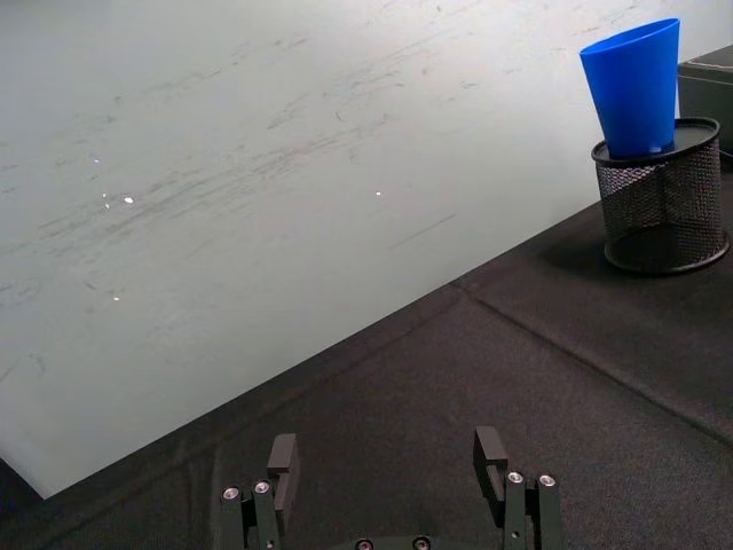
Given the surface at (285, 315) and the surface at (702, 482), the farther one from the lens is the surface at (285, 315).
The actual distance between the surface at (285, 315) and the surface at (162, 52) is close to 39.4 centimeters.
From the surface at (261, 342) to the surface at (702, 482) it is 59.3 centimeters.
